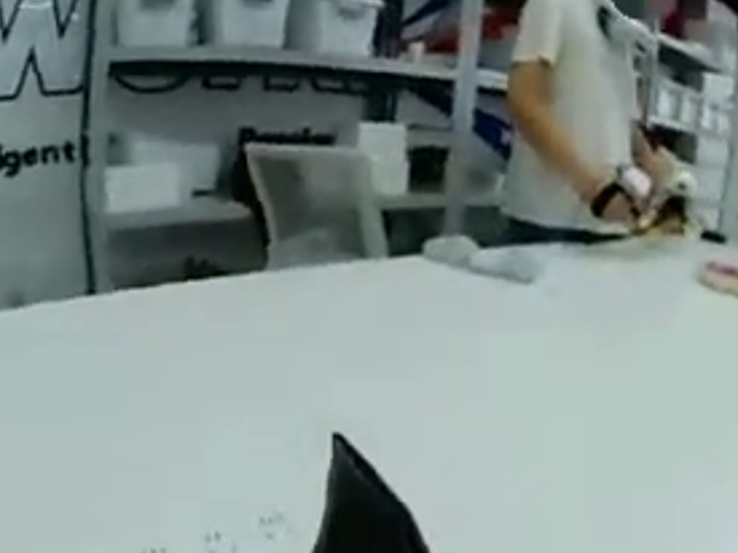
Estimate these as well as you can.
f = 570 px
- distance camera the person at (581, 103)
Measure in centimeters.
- roughly 127.6 centimetres
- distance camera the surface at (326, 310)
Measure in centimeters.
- roughly 75.8 centimetres
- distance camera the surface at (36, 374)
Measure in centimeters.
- roughly 52.9 centimetres
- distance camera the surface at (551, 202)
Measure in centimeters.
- roughly 132.1 centimetres
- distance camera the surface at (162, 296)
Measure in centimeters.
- roughly 79.9 centimetres
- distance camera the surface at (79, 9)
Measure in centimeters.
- roughly 197.1 centimetres
